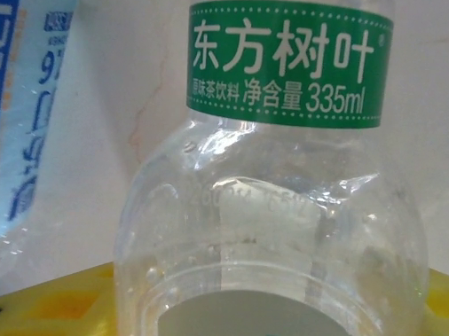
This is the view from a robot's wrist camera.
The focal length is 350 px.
the green label at [273, 61] span across: 26 mm
the green label at [273, 61] major axis length: 49 mm
the green label at [273, 61] camera depth: 75 mm
